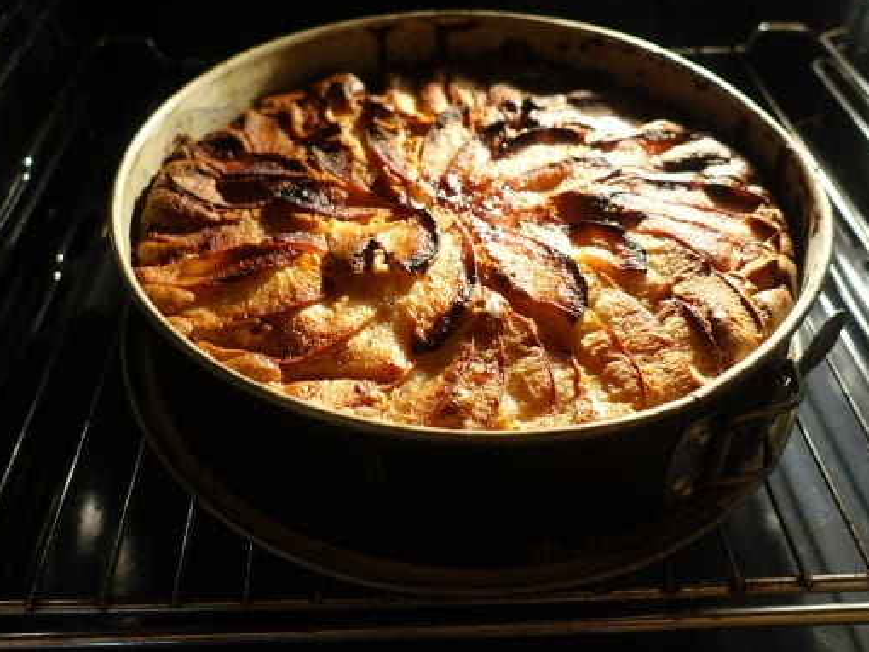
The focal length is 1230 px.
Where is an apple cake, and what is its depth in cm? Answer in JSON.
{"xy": [467, 249], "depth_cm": 46.8}
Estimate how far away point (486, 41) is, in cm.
58.5
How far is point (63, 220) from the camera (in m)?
0.608
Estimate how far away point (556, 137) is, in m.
0.529
